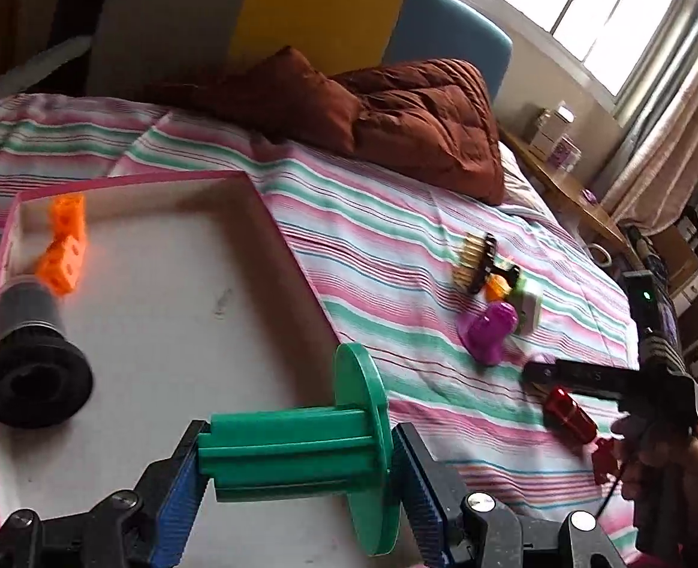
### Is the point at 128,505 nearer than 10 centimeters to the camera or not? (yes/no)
Yes

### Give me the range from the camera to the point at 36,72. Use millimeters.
452 millimeters

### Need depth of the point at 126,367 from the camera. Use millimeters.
169 millimeters

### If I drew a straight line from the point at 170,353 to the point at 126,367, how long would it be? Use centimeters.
2.7 centimeters

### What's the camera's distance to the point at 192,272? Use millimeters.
230 millimeters

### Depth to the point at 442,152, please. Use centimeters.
48.0 centimeters

